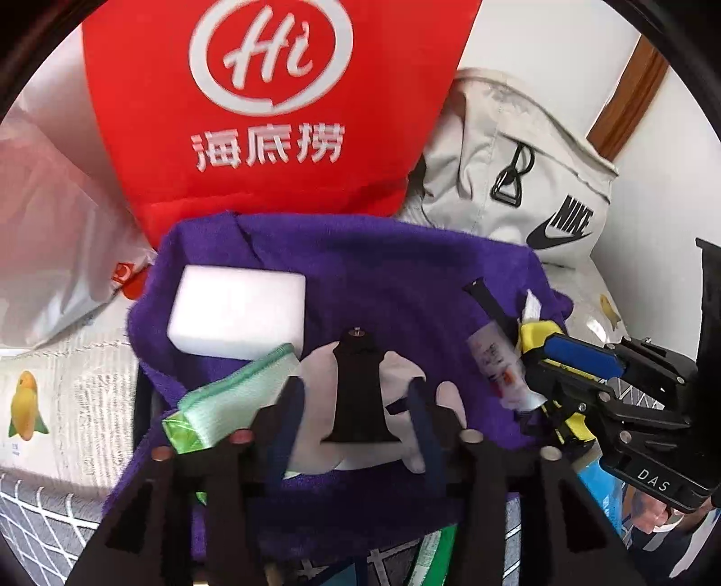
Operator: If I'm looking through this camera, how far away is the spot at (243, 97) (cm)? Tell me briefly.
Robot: Around 10.7 cm.
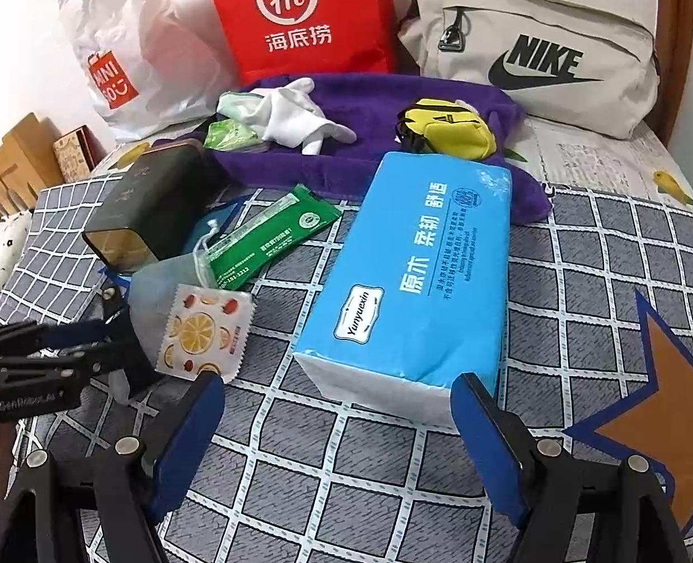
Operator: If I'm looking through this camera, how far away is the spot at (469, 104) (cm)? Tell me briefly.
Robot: Around 33.0 cm.
